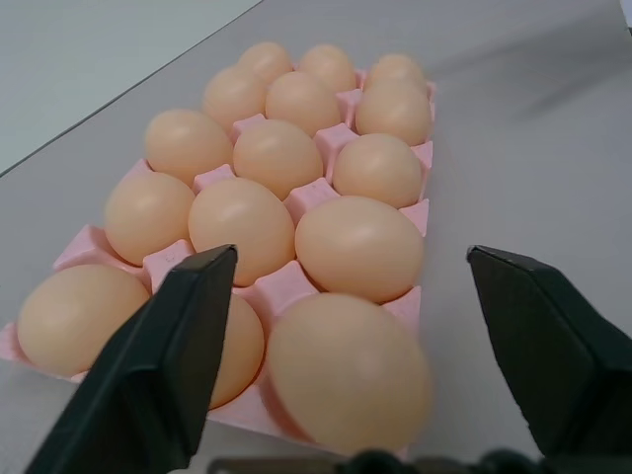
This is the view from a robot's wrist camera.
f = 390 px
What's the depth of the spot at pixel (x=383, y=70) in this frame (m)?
0.229m

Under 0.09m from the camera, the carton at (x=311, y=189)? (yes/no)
no

